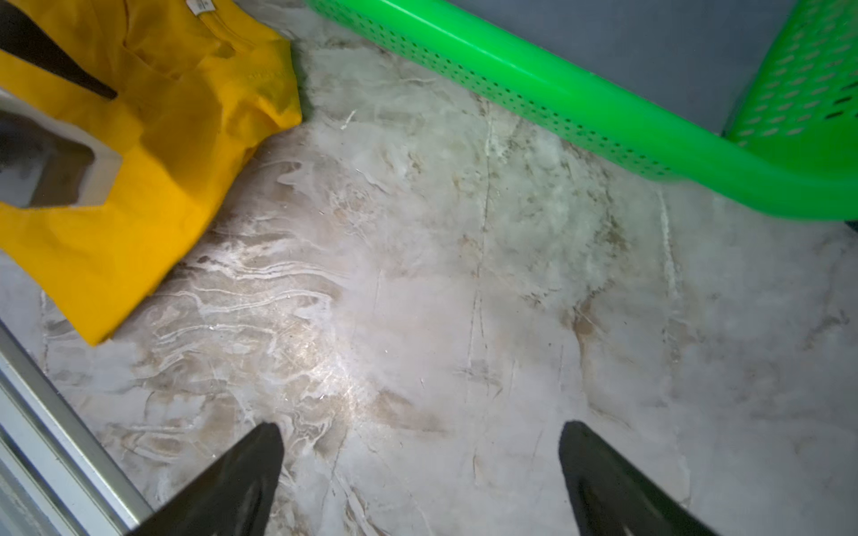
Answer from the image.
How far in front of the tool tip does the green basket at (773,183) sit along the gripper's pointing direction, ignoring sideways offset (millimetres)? Approx. 51 mm.
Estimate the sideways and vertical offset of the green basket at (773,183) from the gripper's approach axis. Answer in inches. It's 5.1 in to the right and 2.5 in up in the gripper's frame.
